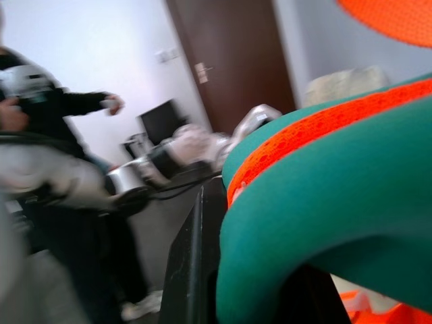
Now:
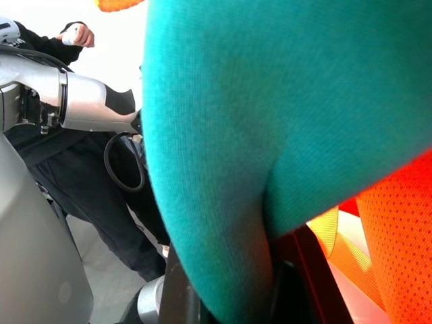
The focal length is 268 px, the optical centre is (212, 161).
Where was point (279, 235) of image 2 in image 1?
on the gripper
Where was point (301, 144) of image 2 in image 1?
out of view
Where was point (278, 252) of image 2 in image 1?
on the gripper
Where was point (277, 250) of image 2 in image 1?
on the gripper
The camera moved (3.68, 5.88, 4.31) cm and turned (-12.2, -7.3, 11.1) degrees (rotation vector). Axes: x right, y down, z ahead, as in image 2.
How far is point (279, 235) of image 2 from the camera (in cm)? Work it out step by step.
In image 1: it moves with the camera, so can't triangulate
Depth: about 5.9 cm
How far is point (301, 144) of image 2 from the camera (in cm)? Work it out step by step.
In image 1: out of view, so can't triangulate
Depth: about 5.2 cm
